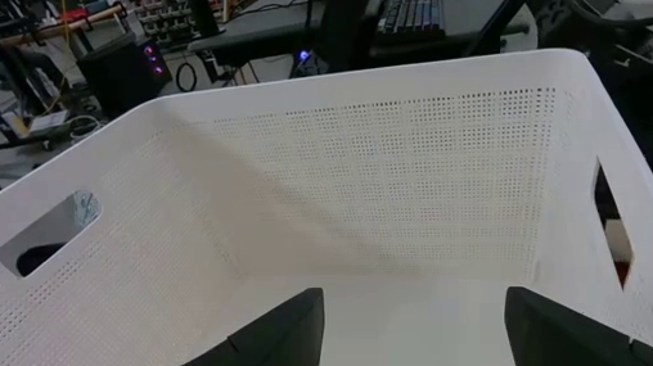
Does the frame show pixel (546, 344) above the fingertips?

No.

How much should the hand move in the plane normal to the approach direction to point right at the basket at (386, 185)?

Left: 0.6 cm; down: 3.0 cm.

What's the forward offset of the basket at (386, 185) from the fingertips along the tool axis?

25.0 cm.

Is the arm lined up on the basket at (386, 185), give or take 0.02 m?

No.

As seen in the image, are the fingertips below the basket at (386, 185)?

Yes.

